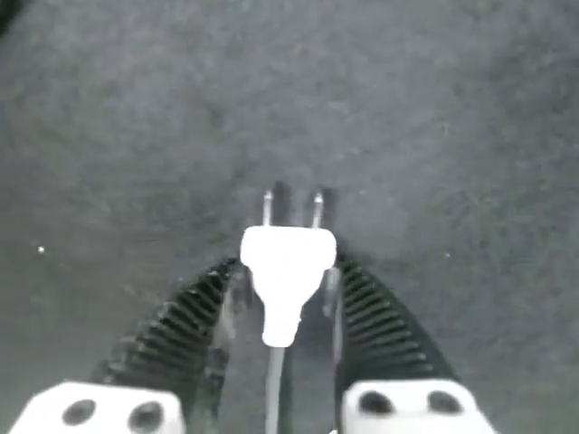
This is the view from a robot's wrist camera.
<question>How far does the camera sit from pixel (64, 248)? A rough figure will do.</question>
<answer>0.12 metres from the camera.</answer>
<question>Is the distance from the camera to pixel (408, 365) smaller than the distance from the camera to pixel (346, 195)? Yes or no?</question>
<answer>Yes</answer>
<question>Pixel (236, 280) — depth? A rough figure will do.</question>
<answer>I'd estimate 0.11 metres.</answer>
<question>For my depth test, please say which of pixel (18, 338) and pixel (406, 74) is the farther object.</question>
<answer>pixel (18, 338)</answer>
